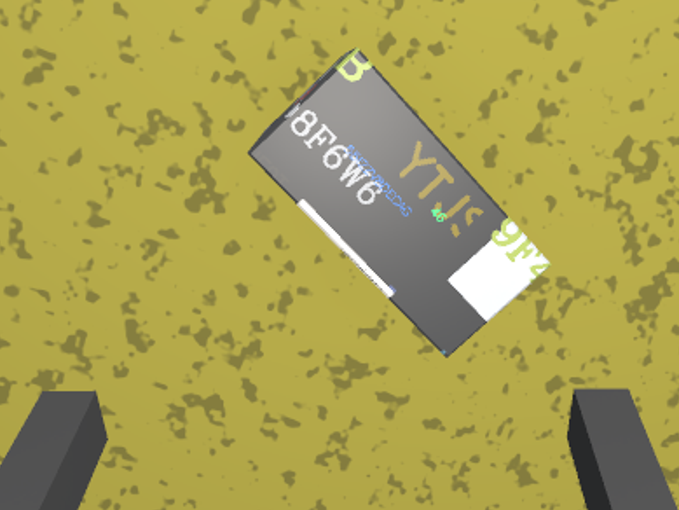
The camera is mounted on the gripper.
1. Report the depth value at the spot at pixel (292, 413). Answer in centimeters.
Around 32.1cm.
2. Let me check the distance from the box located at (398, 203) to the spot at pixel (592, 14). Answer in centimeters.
Around 12.9cm.
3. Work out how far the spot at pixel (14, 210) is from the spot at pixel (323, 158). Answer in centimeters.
Around 14.4cm.
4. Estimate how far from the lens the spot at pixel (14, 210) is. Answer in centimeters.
Around 30.0cm.
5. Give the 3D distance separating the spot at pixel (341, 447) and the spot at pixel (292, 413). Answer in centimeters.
Around 2.5cm.
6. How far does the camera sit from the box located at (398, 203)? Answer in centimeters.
Around 21.6cm.
